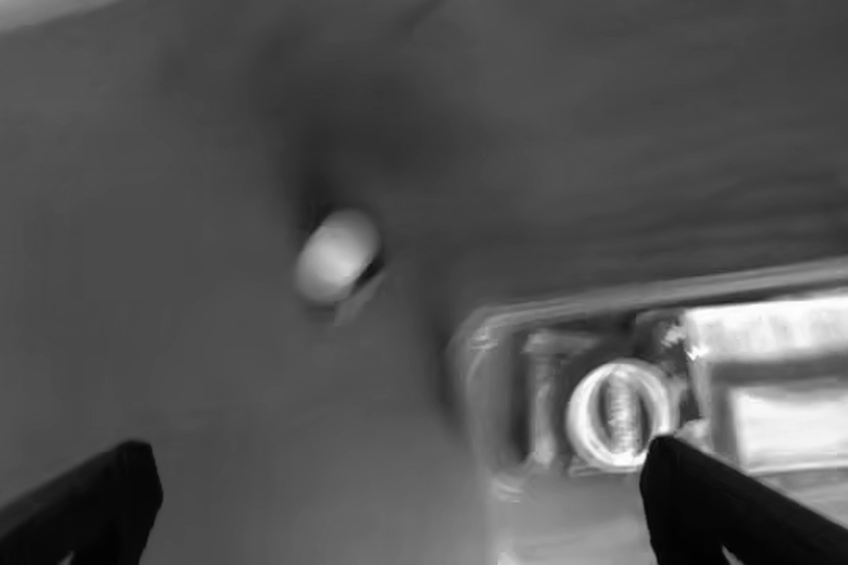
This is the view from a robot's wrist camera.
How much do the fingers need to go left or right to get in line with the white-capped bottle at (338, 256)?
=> Left 25 mm
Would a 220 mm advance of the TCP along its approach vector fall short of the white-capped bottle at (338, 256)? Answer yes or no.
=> No
